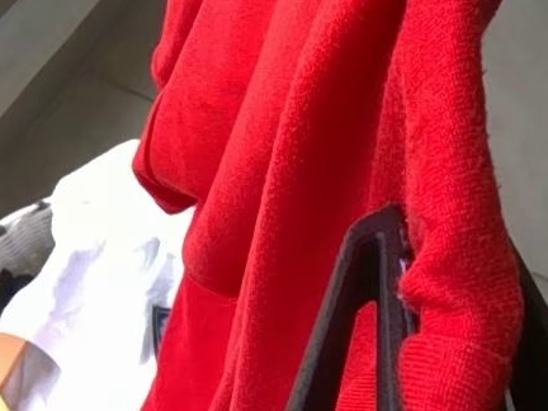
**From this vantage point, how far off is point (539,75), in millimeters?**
1393mm or so.

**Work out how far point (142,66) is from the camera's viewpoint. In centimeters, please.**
Close to 131.9cm.

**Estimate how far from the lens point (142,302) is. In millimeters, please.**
The depth is 723mm.

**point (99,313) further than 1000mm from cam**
no

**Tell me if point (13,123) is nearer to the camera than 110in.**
yes

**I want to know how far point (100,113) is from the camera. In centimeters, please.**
Estimated at 126.0cm.

